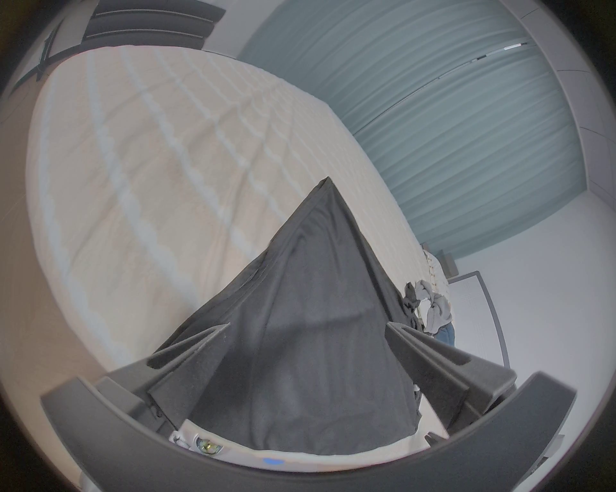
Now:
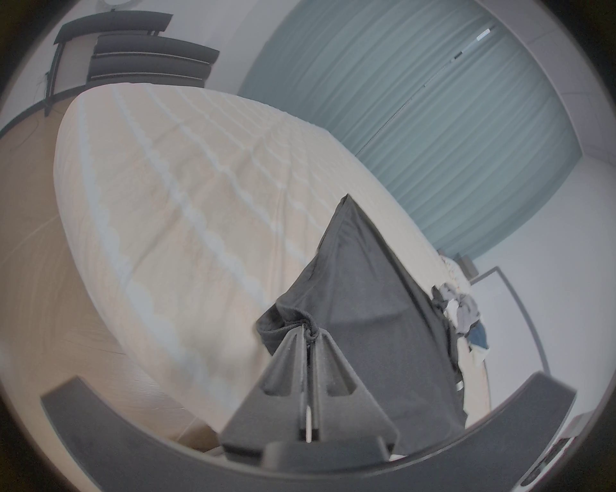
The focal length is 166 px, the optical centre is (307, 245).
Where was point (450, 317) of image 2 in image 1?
[421, 316]
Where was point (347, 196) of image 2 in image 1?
[327, 179]
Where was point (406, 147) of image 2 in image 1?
[407, 135]
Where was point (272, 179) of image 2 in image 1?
[235, 155]
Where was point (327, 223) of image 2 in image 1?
[292, 209]
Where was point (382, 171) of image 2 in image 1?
[379, 155]
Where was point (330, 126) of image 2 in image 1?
[332, 100]
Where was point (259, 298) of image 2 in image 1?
[187, 297]
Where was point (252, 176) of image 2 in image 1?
[209, 150]
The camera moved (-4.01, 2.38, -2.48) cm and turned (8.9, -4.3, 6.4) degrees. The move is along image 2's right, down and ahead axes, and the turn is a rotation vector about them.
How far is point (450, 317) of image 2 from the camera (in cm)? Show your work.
Match in image 1: (421, 316)
Lens distortion: too large to triangulate
Depth ≈ 46.7 cm
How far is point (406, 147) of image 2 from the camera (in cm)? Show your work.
Match in image 1: (407, 135)
Lens distortion: too large to triangulate
Depth ≈ 120.8 cm
